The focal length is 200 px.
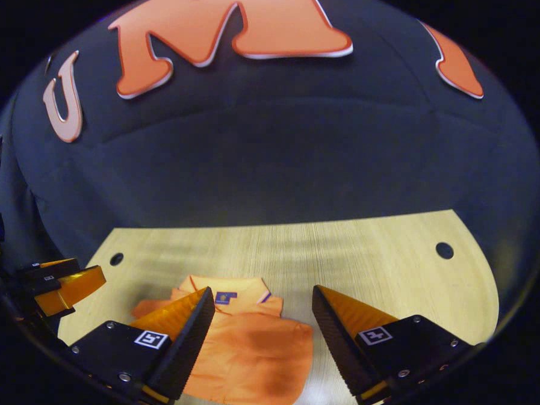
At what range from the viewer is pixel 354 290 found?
0.274m

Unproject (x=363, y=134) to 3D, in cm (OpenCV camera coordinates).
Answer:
(14.6, -12.0, 25.7)

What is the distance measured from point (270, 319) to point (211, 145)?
0.332 meters

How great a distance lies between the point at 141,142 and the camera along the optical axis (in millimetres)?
291

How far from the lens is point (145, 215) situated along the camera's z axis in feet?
1.482

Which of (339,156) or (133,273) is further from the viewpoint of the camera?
(133,273)

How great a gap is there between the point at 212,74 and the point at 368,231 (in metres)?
0.442

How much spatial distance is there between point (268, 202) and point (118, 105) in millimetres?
377

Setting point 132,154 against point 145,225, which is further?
point 145,225

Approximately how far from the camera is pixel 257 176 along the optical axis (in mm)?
341

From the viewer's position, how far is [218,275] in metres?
0.345

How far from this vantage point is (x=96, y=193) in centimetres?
39.5

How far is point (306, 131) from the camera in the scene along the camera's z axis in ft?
0.879

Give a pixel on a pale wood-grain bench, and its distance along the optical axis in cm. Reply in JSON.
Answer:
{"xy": [383, 260], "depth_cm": 31.3}

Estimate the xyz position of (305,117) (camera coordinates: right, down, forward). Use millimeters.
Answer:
(53, -139, 251)

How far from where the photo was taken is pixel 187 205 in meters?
0.413

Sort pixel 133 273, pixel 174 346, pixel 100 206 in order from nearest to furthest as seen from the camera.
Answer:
pixel 174 346, pixel 133 273, pixel 100 206

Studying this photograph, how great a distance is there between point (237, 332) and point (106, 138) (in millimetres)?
485
